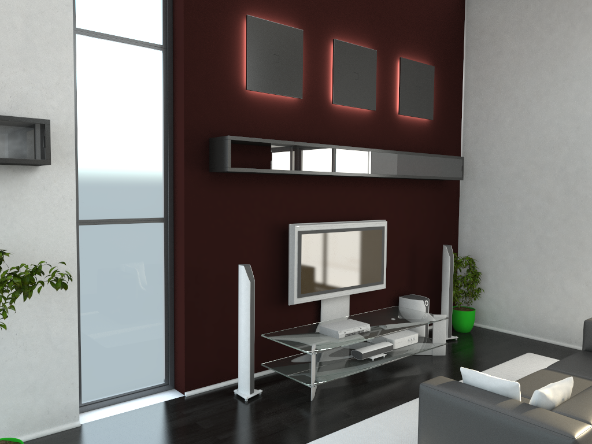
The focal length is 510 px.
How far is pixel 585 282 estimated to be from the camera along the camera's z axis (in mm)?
5942

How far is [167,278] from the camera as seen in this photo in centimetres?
461

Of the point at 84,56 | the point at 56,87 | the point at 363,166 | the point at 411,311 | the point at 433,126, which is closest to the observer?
the point at 56,87

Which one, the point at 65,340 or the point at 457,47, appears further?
the point at 457,47

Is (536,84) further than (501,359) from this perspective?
Yes

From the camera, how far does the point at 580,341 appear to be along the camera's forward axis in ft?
19.7

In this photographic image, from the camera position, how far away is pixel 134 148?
4350 mm

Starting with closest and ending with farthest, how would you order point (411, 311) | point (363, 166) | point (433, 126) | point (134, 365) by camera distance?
point (134, 365) → point (363, 166) → point (411, 311) → point (433, 126)

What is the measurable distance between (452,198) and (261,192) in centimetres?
325

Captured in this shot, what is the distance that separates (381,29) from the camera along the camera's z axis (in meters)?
5.94

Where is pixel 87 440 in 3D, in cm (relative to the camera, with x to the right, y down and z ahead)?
(-151, 158, 371)

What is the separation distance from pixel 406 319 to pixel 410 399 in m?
1.22

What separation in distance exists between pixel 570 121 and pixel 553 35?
107 centimetres

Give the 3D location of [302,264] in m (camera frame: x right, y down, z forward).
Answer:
(0.07, 0.42, 5.09)

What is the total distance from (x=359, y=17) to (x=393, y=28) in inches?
22.7

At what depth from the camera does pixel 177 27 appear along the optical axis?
4.44 metres

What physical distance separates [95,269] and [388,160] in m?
3.24

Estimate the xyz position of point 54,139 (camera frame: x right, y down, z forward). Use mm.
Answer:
(-1764, -601, 3737)

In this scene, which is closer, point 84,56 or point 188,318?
point 84,56

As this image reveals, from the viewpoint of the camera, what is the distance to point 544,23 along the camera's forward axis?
6.21m

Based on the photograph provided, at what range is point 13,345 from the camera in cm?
363

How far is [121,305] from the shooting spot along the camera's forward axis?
4.34m

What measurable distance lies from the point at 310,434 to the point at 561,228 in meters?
4.11
